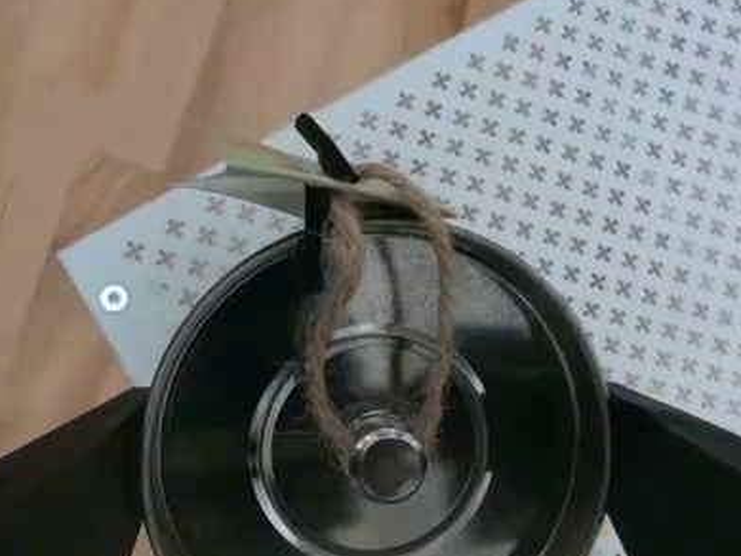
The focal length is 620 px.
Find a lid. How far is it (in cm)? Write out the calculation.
Location: (408, 547)
Opposite edges: (147, 433), (604, 430)
Apparent size = sqrt((604 - 147)**2 + (433 - 430)**2) = 457 px
Physical size ~ 7.3 cm
Distance from the camera = focal length * physical size / apparent size = 620 * 7.3 / 457 = 9.9 cm
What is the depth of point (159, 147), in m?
0.351
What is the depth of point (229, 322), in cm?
9.7
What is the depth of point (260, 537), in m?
0.095
